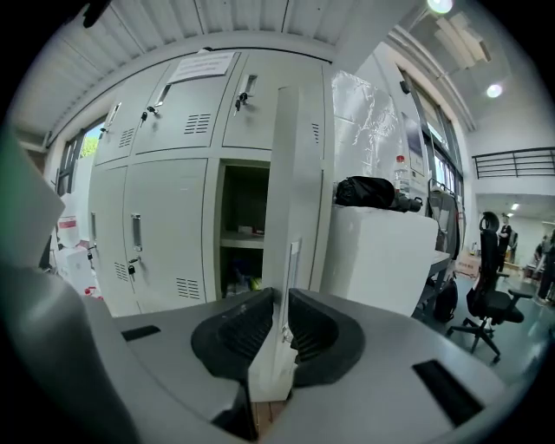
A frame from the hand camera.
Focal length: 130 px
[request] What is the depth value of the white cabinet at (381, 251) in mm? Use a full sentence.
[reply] The scene depth at the white cabinet at (381, 251) is 321 mm.
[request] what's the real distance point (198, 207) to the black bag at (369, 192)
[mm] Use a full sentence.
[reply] Point (198, 207) and the black bag at (369, 192) sit about 443 mm from each other.
